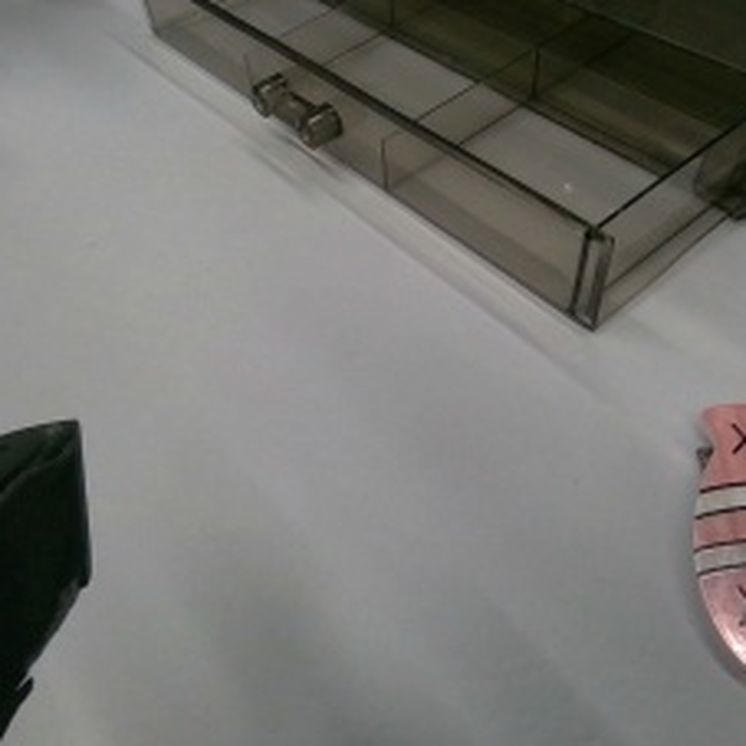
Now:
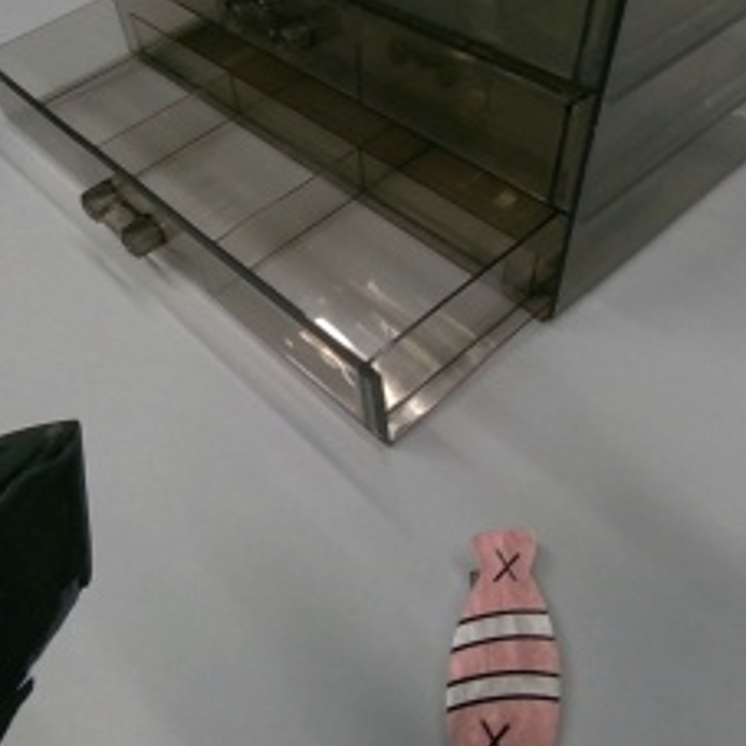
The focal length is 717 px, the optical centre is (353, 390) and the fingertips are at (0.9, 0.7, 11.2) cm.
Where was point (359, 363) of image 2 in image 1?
[587, 227]
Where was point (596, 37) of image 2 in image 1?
out of view
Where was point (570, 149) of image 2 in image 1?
out of view
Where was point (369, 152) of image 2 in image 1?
[551, 50]
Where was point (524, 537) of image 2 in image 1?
out of view
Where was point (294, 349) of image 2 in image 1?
[481, 241]
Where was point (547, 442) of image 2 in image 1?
out of view
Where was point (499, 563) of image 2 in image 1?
[736, 436]
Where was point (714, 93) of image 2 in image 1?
out of view
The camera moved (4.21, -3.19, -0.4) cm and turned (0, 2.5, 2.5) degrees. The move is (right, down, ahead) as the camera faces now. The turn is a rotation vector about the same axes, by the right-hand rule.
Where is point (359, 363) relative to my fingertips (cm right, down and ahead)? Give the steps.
In image 1: (587, 227)
Lens distortion: small
Without the rotation = (587, 227) rotated by (0, -2.5, -2.5) degrees = (546, 220)
Shift in x = 546 − 359 = 187 px
Pixels from centre = 546 − 353 = 193 px
Depth = (focal length × move right − pixels from centre × move ahead) ÷ shift = (717 × 4.21 − 193 × (-0.4)) ÷ 187 = (3018.57 − (-77.2)) ÷ 187 = 3095.77 ÷ 187 = 16.6 cm
Right of the camera = (x − centre x) × depth ÷ focal length = (359 − 353) × 16.6 ÷ 717 = 0.1 cm
Down from the camera = (y − centre y) × depth ÷ focal length = (363 − 390) × 16.6 ÷ 717 = -0.6 cm
Offset = (right, down, depth) − fingertips = (0.1, -0.6, 16.6) − (0.9, 0.7, 11.2) = (-0.8, -1.3, 5.4) cm
Between the fingers? no
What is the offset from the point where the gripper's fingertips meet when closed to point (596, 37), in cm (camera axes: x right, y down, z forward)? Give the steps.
In image 1: out of view, so can't triangulate
Depth by eye ≈ 14.6 cm
Right of the camera = (x − centre x) × depth ÷ focal length = (596 − 353) × 14.6 ÷ 717 = 4.9 cm
Down from the camera = (y − centre y) × depth ÷ focal length = (37 − 390) × 14.6 ÷ 717 = -7.2 cm
Offset = (right, down, depth) − fingertips = (4.9, -7.2, 14.6) − (0.9, 0.7, 11.2) = (4.0, -7.9, 3.4) cm
Between the fingers? no
